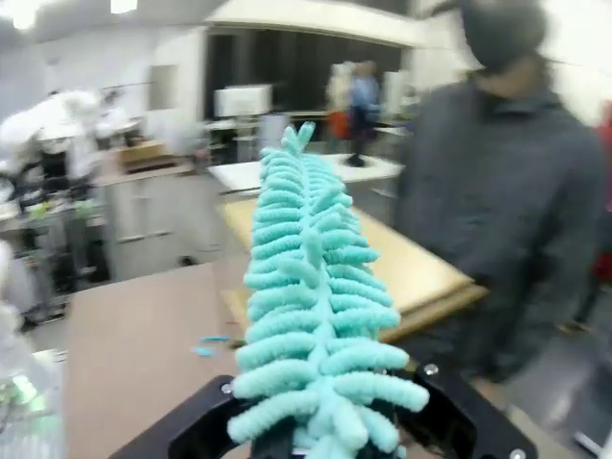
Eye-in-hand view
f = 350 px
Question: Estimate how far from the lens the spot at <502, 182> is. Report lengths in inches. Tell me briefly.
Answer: Somewhere near 20.6 in.

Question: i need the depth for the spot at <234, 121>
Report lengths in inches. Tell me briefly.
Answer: I'd estimate 217.4 in.

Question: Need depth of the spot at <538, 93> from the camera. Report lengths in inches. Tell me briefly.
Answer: I'd say 19.1 in.

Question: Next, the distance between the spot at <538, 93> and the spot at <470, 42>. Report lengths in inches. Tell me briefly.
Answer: roughly 6.0 in

